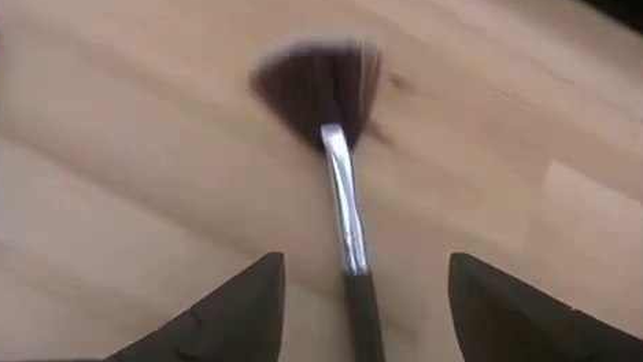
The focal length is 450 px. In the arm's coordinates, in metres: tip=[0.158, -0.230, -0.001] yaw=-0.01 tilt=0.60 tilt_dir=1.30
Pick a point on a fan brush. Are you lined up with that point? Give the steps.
Fan brush: pixel (333, 152)
Where the gripper would land, going straight down: (359, 274)
Error right in the image: about -0.007 m
Error up in the image: about 0.034 m
Image right, in the arm's axes = (cos(yaw), sin(yaw)) = (cos(-0.01), sin(-0.01)) = (1.000, -0.010)
Image up, in the arm's axes = (-sin(yaw), cos(yaw)) = (0.010, 1.000)
Move = error right * image right + error up * image up = -0.007 * (1.000, -0.010) + 0.034 * (0.010, 1.000) = (-0.007, 0.034) m
Target = tip + move = (0.158, -0.230) + (-0.007, 0.034) = (0.151, -0.196) m
Length of the move = sqrt((-0.007)^2 + 0.034^2) = 0.035 m
Lined up (within 0.02 m)? 0.035 >= 0.02, so no
